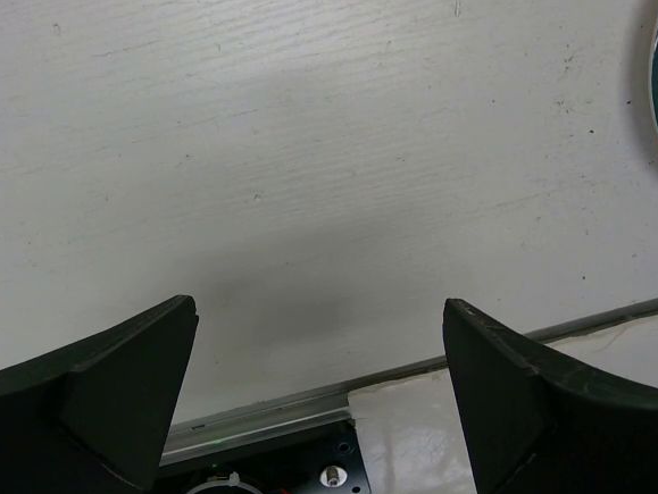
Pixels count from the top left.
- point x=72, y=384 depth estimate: 0.081 metres
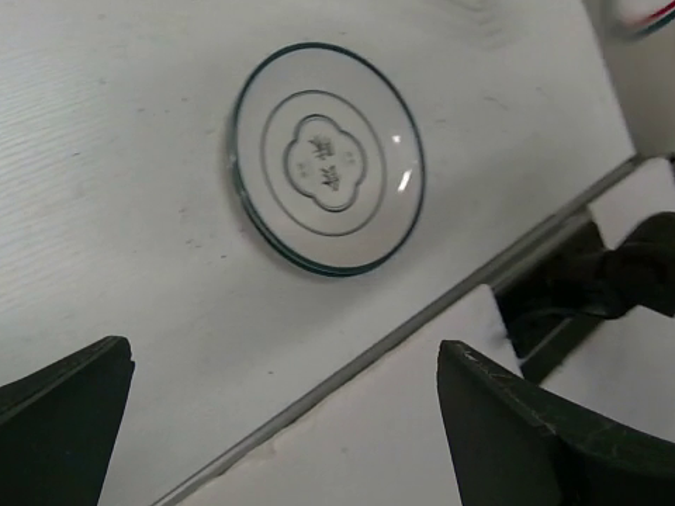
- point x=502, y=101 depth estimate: 0.594 metres
